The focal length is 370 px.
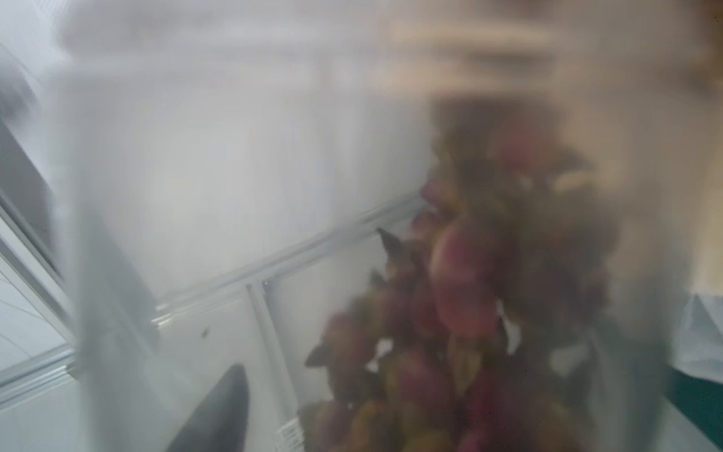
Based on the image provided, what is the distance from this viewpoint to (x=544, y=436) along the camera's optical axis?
0.254 ft

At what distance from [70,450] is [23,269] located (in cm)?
21.4

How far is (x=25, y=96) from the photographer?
0.320 m

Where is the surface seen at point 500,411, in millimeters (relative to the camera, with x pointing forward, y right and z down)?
(88, 31, 38)

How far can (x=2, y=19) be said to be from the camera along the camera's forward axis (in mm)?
282

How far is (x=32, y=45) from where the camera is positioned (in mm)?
300

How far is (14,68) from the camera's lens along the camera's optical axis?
0.304 meters

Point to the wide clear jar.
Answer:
[297, 205]

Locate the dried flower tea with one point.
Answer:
[472,320]

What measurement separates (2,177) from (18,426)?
304 millimetres

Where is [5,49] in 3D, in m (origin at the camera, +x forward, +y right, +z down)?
(0.294, -0.292, -0.136)

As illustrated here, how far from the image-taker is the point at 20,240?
1.129 ft

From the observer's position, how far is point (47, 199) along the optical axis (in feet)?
1.205

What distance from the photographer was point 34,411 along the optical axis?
47.1 cm
